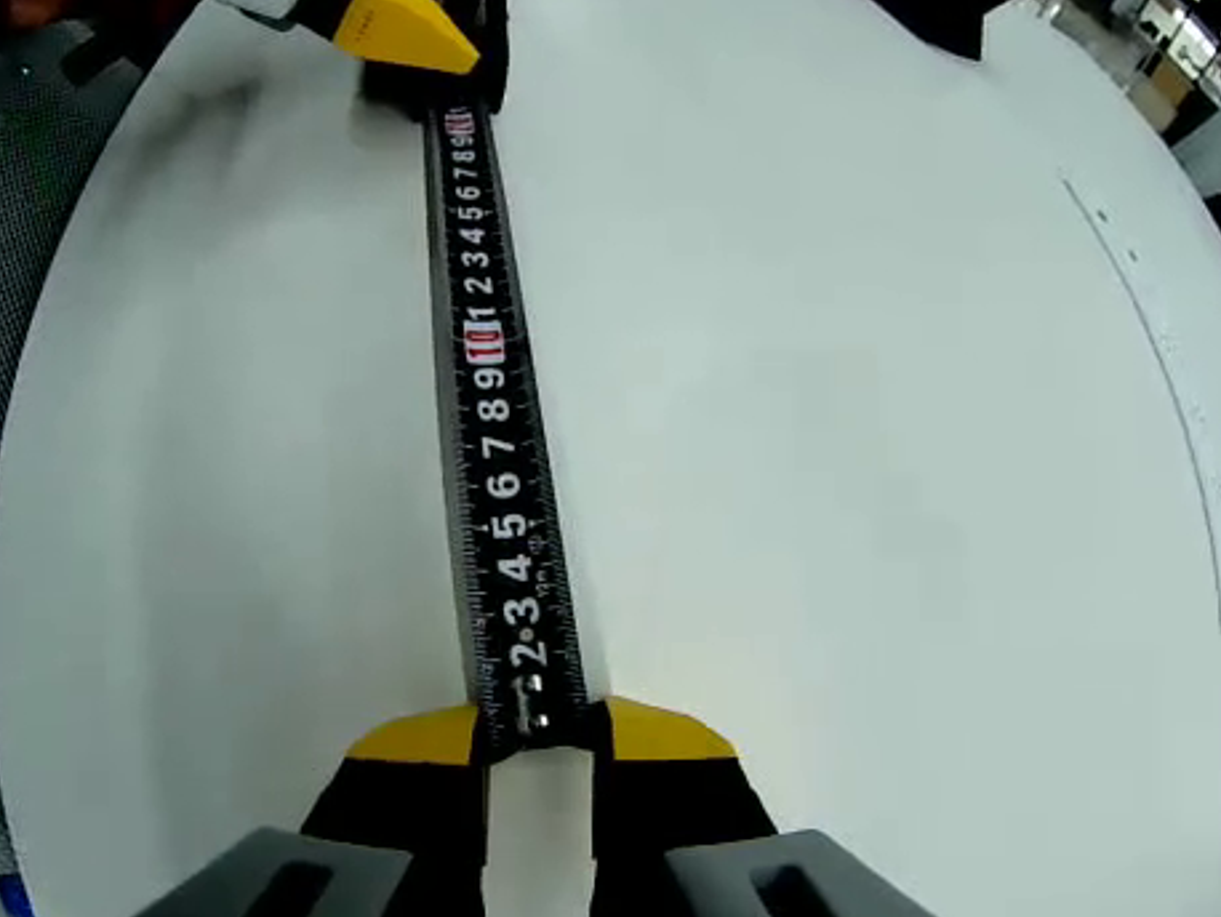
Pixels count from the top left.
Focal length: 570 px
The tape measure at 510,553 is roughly 0.023 m across.
